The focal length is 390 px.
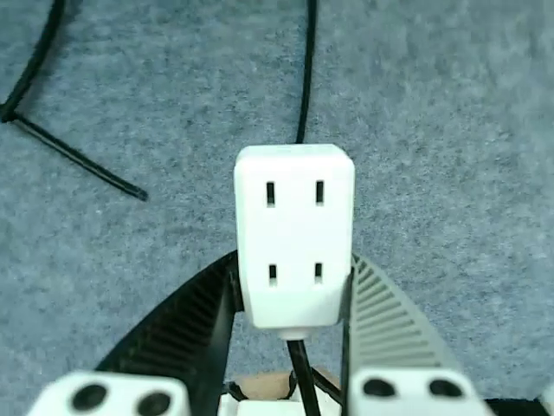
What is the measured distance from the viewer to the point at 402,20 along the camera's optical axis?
171 mm

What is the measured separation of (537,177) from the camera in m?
0.197

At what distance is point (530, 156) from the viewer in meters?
0.193

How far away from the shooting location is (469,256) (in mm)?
216

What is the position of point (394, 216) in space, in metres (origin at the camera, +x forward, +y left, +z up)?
(0.207, -0.062, -0.004)

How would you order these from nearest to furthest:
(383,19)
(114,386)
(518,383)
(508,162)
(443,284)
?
(114,386), (383,19), (508,162), (443,284), (518,383)

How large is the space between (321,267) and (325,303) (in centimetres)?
1.1

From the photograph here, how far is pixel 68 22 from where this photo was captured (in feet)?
0.567

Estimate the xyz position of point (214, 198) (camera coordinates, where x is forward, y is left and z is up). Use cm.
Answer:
(20.4, 3.3, 0.6)

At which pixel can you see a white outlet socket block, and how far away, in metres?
[294, 234], 0.111 metres

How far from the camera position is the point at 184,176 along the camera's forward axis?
7.86 inches

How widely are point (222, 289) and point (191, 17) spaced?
4.87 inches

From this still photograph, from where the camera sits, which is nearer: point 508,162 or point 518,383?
point 508,162

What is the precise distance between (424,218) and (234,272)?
126 millimetres

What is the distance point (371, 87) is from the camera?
18.2 cm

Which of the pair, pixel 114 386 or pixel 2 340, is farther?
pixel 2 340

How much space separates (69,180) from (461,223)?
20.5 cm

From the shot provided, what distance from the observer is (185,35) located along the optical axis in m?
0.174
